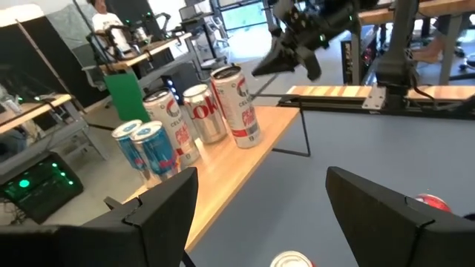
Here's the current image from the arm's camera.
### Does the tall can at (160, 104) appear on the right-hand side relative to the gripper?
no

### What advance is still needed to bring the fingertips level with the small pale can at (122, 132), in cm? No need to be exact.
25 cm

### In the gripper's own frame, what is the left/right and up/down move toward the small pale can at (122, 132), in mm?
left by 193 mm, down by 66 mm

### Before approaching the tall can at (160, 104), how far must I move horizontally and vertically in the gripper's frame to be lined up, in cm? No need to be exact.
left by 15 cm, down by 3 cm

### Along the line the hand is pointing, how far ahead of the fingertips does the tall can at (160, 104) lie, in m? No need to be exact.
0.30 m

